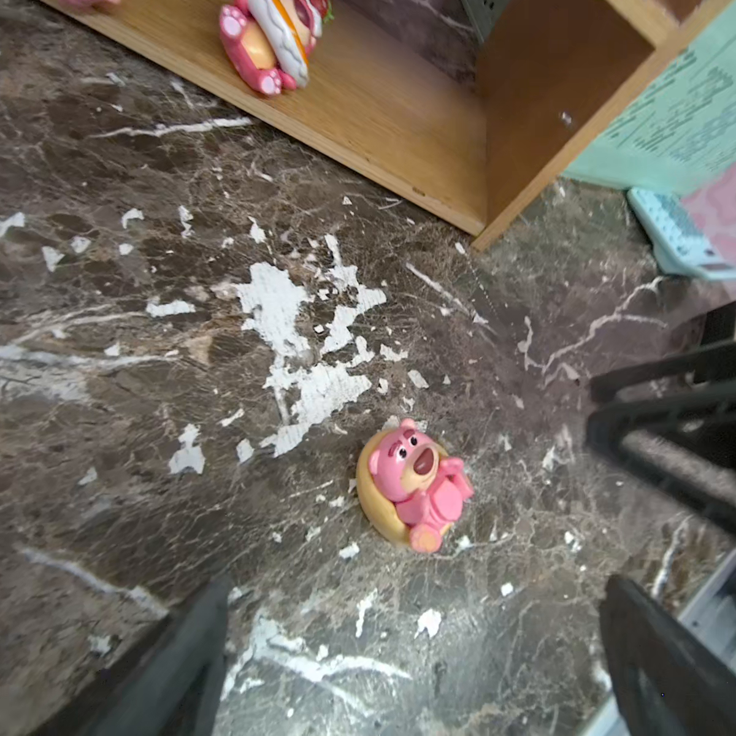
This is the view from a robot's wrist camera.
the chubby pink bear toy distance to camera: 20 cm.
